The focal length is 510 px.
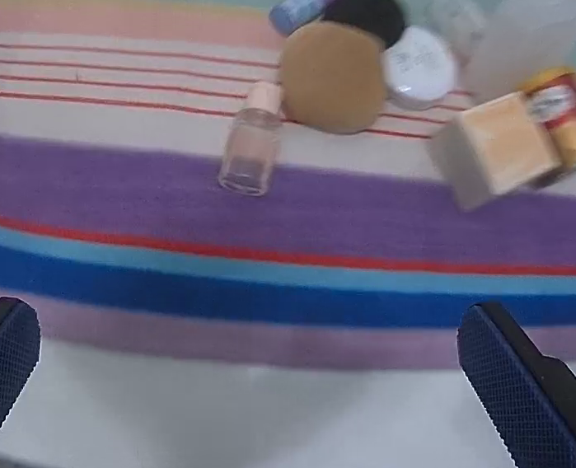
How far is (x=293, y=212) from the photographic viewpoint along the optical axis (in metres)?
0.28

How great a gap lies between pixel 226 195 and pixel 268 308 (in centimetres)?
6.5

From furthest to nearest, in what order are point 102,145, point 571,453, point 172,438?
point 102,145 > point 172,438 > point 571,453

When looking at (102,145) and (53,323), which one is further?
(102,145)

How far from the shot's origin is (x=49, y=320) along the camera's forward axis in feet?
0.80

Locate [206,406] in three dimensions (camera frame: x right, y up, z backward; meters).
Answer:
(-0.040, -0.089, -0.248)

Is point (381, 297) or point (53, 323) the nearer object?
point (53, 323)

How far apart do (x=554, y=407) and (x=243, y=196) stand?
0.717 ft

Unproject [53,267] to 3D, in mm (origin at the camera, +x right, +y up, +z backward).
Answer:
(-124, -21, -249)

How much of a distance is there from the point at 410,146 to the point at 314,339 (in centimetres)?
12.9

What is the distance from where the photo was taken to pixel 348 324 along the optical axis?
0.27 metres

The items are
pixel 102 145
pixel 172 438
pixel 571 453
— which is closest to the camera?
pixel 571 453

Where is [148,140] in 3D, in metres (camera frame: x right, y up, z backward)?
(-0.078, 0.052, -0.275)

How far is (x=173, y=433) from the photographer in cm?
24.2

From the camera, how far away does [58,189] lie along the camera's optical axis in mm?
260

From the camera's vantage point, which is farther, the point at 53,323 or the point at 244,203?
the point at 244,203

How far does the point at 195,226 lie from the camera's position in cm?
26.8

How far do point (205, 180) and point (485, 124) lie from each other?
0.16 m

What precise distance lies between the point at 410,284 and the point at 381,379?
55 mm

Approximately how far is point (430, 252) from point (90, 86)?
8.77 inches

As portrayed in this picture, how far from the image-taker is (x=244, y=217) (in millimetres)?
273

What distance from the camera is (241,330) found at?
10.21 inches

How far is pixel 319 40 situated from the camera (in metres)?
0.27
